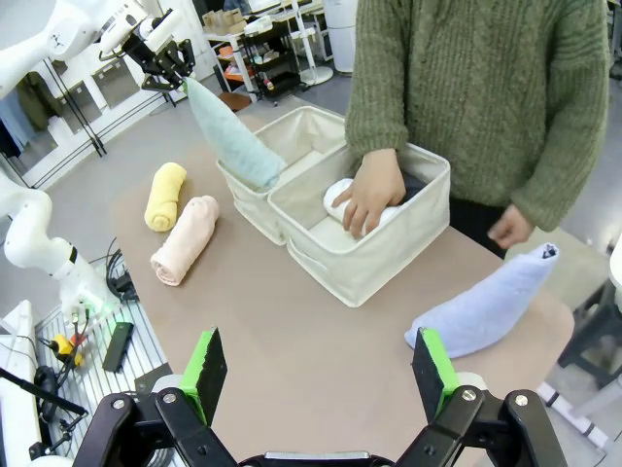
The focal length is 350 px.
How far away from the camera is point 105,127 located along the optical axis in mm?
3730

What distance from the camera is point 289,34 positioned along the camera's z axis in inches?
114.24

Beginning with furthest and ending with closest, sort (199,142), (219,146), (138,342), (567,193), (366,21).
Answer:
(199,142) > (138,342) > (219,146) > (366,21) > (567,193)

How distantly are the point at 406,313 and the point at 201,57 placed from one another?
179.16 inches

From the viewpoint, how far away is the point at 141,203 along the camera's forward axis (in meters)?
1.002

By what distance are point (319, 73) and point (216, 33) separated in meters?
1.144

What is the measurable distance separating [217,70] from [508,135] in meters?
3.707

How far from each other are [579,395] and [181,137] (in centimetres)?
362.6

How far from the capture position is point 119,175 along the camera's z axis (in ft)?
10.194

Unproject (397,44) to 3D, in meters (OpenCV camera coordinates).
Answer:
(0.157, -0.357, 0.557)

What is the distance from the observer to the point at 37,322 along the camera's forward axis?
100.5 centimetres

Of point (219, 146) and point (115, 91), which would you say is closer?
point (219, 146)

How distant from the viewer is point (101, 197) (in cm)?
293.3

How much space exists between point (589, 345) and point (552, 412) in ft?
1.030

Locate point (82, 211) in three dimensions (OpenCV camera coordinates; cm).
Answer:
(-220.3, -28.8, 289.1)

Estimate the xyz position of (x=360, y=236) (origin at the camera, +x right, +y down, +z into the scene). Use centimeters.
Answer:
(9.0, -0.9, 64.7)

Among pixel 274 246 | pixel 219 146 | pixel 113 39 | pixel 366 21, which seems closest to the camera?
pixel 113 39

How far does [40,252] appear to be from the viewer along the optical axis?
2.418 feet

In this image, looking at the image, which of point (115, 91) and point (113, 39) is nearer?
point (113, 39)

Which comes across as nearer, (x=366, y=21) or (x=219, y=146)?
(x=366, y=21)

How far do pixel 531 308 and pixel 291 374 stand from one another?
42.9 centimetres

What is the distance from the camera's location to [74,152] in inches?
141.30

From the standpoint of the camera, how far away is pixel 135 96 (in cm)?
378.8
